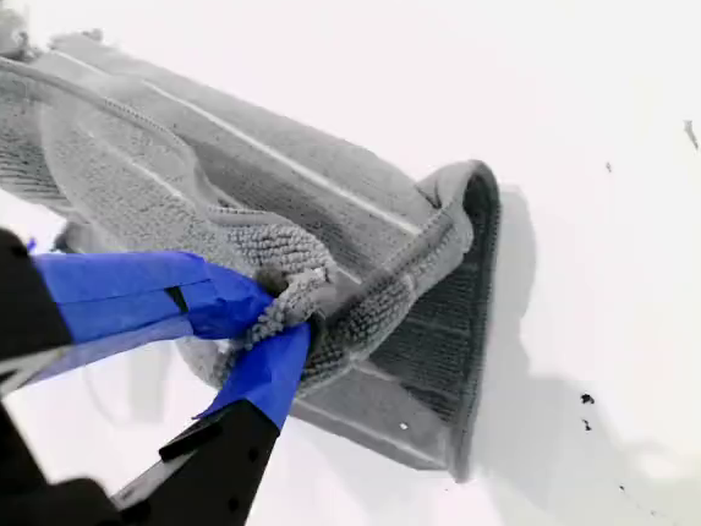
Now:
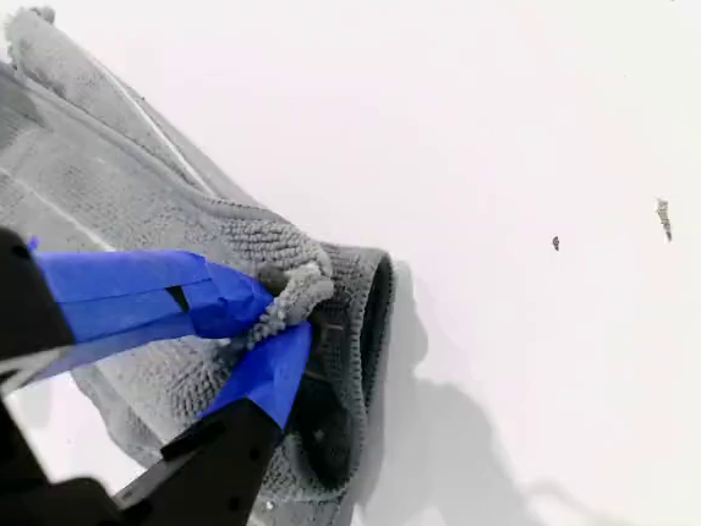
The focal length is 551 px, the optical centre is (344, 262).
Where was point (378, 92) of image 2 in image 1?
[488, 84]
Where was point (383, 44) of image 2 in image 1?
[490, 44]
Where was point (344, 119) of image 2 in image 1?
[457, 110]
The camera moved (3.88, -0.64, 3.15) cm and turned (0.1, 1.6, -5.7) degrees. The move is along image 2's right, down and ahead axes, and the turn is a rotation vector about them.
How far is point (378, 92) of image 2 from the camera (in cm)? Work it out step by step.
In image 1: (488, 84)
Lens distortion: small
Corrected for the turn = (488, 84) rotated by (-0.1, -1.6, 5.7) degrees = (488, 101)
Shift in x = 488 - 378 = 110 px
Pixels from centre = 488 - 344 = 144 px
Depth = (focal length × move right - pixels from centre × move ahead) / shift = (551 × 3.88 - 144 × 3.15) / 110 = (2137.88 - 453.6) / 110 = 1684.28 / 110 = 15.3 cm
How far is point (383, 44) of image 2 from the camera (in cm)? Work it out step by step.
In image 1: (490, 44)
Lens distortion: small
Corrected for the turn = (490, 44) rotated by (-0.1, -1.6, 5.7) degrees = (494, 61)
Shift in x = 494 - 383 = 111 px
Pixels from centre = 494 - 344 = 150 px
Depth = (focal length × move right - pixels from centre × move ahead) / shift = (551 × 3.88 - 150 × 3.15) / 111 = (2137.88 - 472.5) / 111 = 1665.38 / 111 = 15.0 cm
